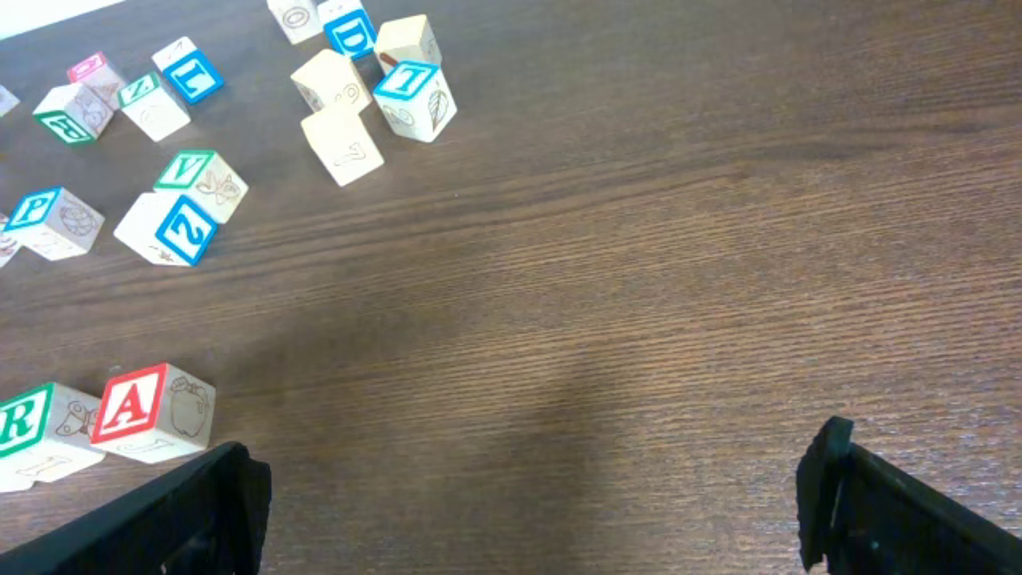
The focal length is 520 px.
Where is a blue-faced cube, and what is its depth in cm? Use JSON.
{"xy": [189, 72], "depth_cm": 38.1}
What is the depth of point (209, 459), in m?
0.080
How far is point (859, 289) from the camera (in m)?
0.196
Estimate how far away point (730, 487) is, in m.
0.171
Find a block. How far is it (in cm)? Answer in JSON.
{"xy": [154, 422], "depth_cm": 20.5}
